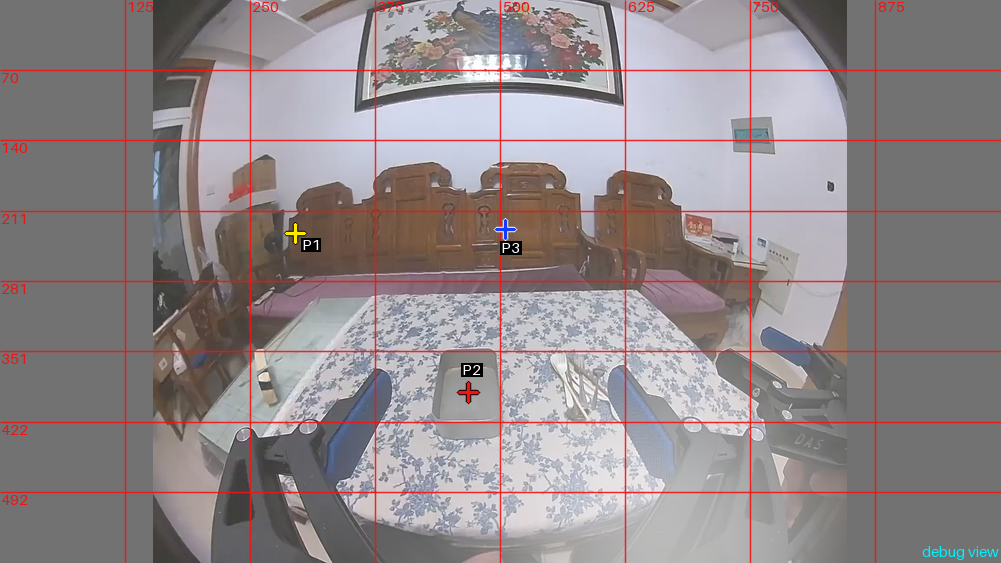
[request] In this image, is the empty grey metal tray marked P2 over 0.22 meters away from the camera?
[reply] Yes
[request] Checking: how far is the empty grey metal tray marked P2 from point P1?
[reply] I'd say 1.90 meters.
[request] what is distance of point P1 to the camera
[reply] It's roughly 1.54 meters from the lens.
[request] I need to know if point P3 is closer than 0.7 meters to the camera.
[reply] No
